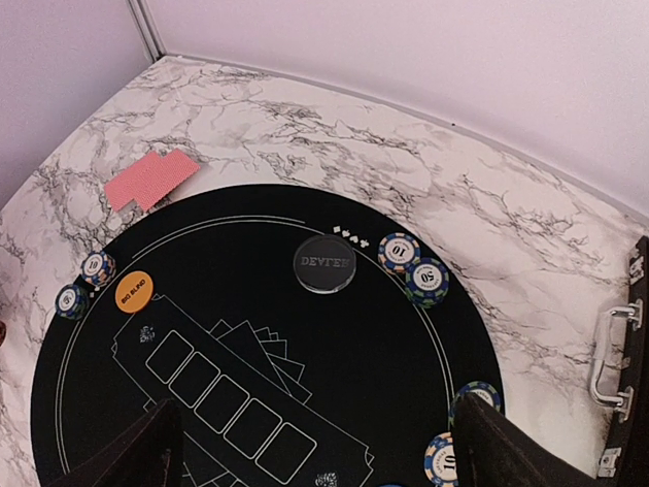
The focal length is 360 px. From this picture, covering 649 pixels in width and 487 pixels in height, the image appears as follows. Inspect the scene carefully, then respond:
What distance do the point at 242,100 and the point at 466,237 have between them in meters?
0.379

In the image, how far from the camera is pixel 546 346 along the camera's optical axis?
0.930 ft

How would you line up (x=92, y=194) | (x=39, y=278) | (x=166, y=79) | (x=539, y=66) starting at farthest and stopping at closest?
(x=166, y=79)
(x=92, y=194)
(x=39, y=278)
(x=539, y=66)

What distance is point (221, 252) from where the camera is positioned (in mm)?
362

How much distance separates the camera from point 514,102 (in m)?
0.383

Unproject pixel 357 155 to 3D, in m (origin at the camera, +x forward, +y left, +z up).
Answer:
(0.422, -0.041, 0.107)

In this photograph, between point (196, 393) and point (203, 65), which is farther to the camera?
point (203, 65)

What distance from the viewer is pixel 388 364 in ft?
0.952

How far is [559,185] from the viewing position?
380 mm

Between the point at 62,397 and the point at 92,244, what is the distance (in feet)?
0.641

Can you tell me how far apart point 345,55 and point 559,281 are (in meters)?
0.409

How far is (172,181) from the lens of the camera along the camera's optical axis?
0.404 metres

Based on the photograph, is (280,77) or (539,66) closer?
(539,66)

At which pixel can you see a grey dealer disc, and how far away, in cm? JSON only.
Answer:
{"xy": [322, 262], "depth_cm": 33.9}

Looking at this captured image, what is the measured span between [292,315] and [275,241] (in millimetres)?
82

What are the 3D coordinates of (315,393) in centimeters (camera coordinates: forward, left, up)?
(28.2, 0.7, -12.6)

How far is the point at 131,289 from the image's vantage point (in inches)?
13.45

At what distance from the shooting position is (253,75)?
54.2 centimetres
